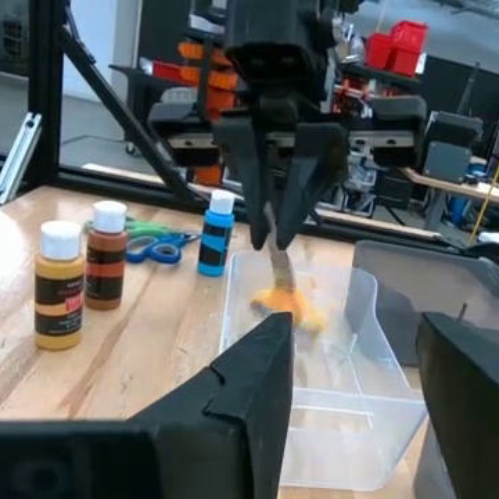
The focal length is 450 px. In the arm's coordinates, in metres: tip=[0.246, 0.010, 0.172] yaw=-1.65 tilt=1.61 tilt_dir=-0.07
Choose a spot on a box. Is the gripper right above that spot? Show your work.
Box: at (358, 408)
Spot straight below the gripper: below the image
Error right in the image ≈ 0.040 m
Error up in the image ≈ 0.118 m
Image right, in the arm's axes = (cos(yaw), sin(yaw)) = (cos(-1.65), sin(-1.65)) = (-0.079, -0.997)
Image up, in the arm's axes = (-sin(yaw), cos(yaw)) = (0.997, -0.079)
Move = error right · image right + error up · image up = 0.040 · (-0.079, -0.997) + 0.118 · (0.997, -0.079) = (0.114, -0.049) m
New position = tip + move = (0.246, 0.010) + (0.114, -0.049) = (0.360, -0.039) m
Distance to move = √(0.114² + (-0.049)²) = 0.124 m
Lined up (within 0.02 m)? 0.124 ≥ 0.02, so no
